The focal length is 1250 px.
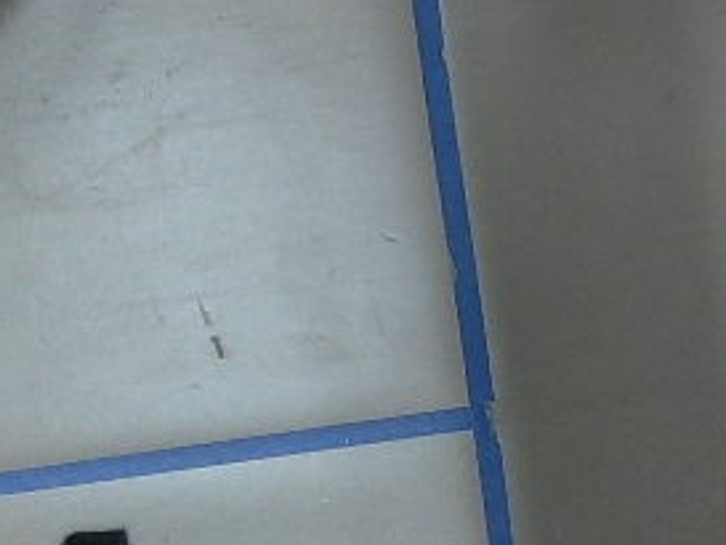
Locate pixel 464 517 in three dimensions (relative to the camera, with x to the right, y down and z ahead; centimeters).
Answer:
(4.2, 10.0, 52.2)

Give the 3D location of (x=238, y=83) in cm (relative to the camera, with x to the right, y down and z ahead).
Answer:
(-4.7, -7.1, 46.7)

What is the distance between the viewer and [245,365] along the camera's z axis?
1.652 ft

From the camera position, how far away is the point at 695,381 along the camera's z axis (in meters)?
0.500

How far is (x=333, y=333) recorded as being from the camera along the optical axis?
498 millimetres

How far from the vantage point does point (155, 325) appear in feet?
1.638

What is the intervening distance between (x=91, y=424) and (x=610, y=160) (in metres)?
0.233

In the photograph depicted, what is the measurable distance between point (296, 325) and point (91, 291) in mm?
82

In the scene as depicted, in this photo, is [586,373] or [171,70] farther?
[586,373]

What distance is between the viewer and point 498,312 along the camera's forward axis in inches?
19.41

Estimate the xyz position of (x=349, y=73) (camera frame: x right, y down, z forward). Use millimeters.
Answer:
(-5, -75, 465)

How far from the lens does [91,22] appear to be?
462mm

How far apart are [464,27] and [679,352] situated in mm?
156

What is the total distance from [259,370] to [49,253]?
95 mm

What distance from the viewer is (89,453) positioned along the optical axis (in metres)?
0.518

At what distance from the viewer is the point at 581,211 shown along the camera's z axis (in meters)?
0.479

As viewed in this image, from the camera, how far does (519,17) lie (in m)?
0.456

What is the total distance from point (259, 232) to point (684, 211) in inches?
6.50

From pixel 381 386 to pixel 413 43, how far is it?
13.9cm
